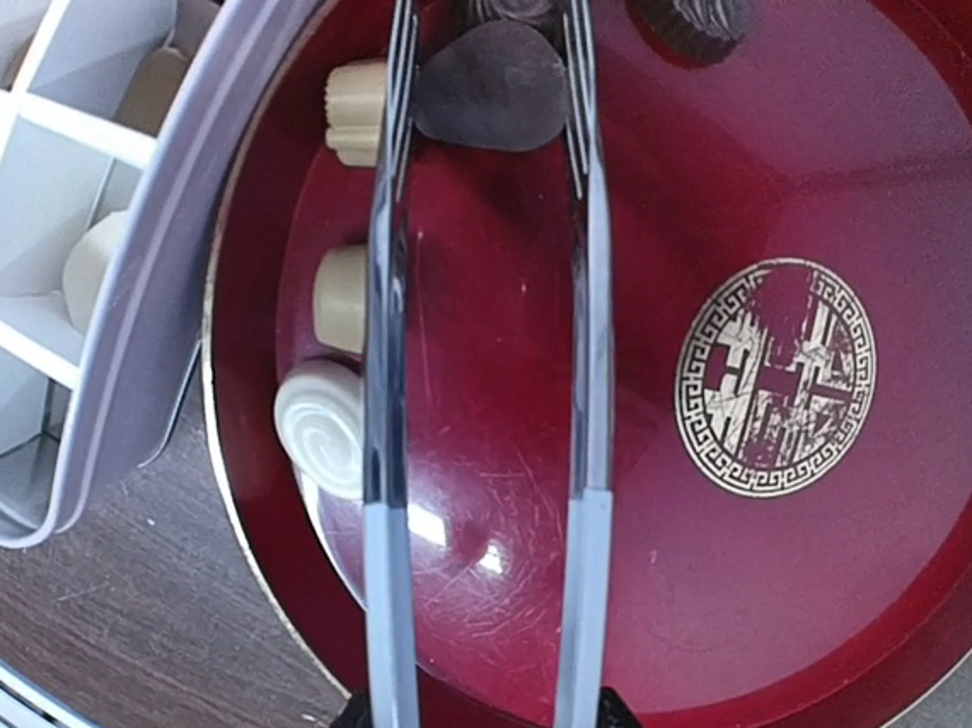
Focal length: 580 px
To set a sponge in the opposite half of the image from the part of the red plate @ (814, 186), should the robot put it in the right or left half?

Left.

If a pan meant to centre the red plate @ (814, 186) went the right way but far too far, which edge of the view would the red plate @ (814, 186) drift toward, left or right?

Left.

If the photo were rotated 180 degrees, which side would the white divided box @ (29, 161) end up on, right or left?

Right.

I want a half-size crop that excludes the part of the white divided box @ (29, 161). Which half do I discard, right or left?

Left.

